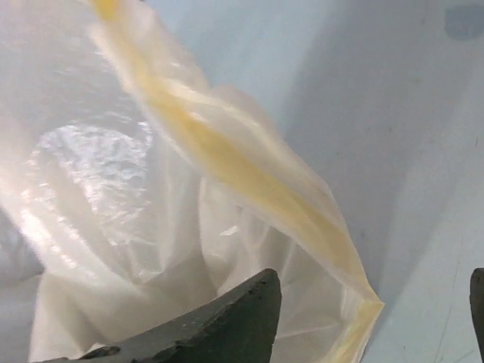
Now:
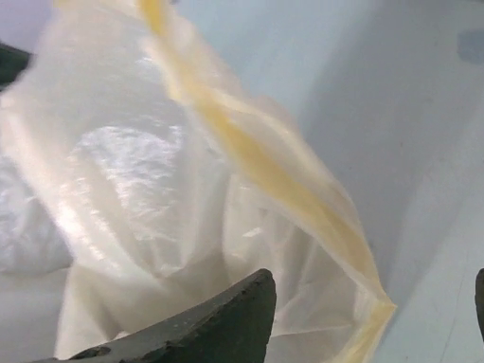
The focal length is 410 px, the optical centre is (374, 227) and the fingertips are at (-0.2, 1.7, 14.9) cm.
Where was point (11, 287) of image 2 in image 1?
out of view
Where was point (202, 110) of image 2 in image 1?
[158, 104]
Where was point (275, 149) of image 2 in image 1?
[243, 142]
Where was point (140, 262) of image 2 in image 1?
[117, 268]
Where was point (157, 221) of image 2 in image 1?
[132, 224]
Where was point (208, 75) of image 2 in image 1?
[165, 65]
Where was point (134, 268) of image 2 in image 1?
[111, 276]
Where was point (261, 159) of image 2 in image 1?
[230, 155]
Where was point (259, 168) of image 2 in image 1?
[227, 165]
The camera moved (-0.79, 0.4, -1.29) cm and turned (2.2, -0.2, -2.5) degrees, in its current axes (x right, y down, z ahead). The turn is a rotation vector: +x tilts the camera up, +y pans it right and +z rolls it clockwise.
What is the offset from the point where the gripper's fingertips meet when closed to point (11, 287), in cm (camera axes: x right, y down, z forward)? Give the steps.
In image 1: out of view, so can't triangulate
Depth by eye ≈ 26.2 cm
Right of the camera ≈ -23.5 cm
Down from the camera ≈ 3.9 cm
From the fingertips = (right, down, depth) - fingertips = (-23.5, 3.9, 26.2) - (-0.2, 1.7, 14.9) = (-23.3, 2.2, 11.3) cm
Is that point where the fingertips would close? no
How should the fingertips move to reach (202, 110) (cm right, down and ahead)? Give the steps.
In image 1: (158, 104)
Lens distortion: small
Without the rotation = (158, 104) rotated by (-2.2, 0.2, 2.5) degrees = (167, 112)
Shift in x = 167 - 202 = -35 px
Pixels from centre = 167 - 374 = -207 px
Depth = (focal length * move right - pixels from centre * move ahead) / shift = (410 * (-0.79) - (-207) * (-1.29)) / (-35) = (-323.9 - 267.03) / (-35) = -590.93 / (-35) = 16.9 cm
Right of the camera = (x - centre x) * depth / focal length = (202 - 374) * 16.9 / 410 = -7.1 cm
Down from the camera = (y - centre y) * depth / focal length = (110 - 227) * 16.9 / 410 = -4.8 cm
From the fingertips = (right, down, depth) - fingertips = (-7.1, -4.8, 16.9) - (-0.2, 1.7, 14.9) = (-6.9, -6.5, 2.0) cm
Is that point where the fingertips would close? no
